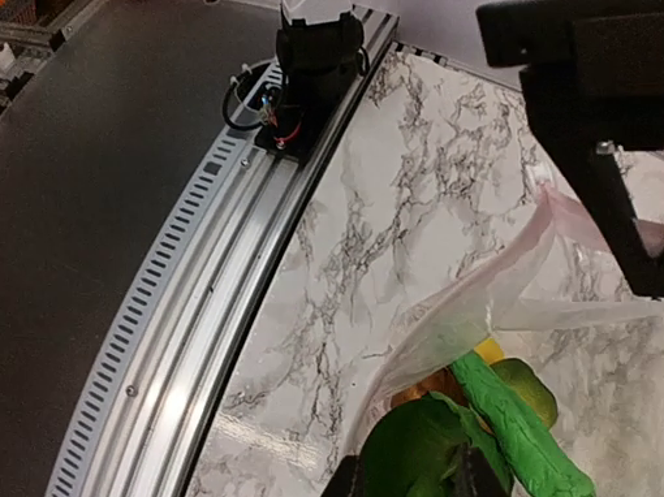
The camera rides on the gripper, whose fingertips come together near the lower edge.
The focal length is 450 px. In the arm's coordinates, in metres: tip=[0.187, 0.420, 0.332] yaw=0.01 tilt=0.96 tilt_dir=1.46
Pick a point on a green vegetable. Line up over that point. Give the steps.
Green vegetable: pixel (560, 489)
Going straight down, the gripper lands at: (344, 469)
Error right in the image: about 0.087 m
Error up in the image: about -0.014 m
Image right, in the arm's axes = (cos(yaw), sin(yaw)) = (cos(0.01), sin(0.01)) = (1.000, 0.010)
Image up, in the arm's axes = (-sin(yaw), cos(yaw)) = (-0.010, 1.000)
Move = error right * image right + error up * image up = 0.087 * (1.000, 0.010) + (-0.014) * (-0.010, 1.000) = (0.087, -0.013) m
New position = tip + move = (0.187, 0.420) + (0.087, -0.013) = (0.274, 0.407) m
Distance to move = sqrt(0.087^2 + (-0.013)^2) = 0.088 m
Lined up before the move (within 0.02 m)? 0.088 >= 0.02, so no
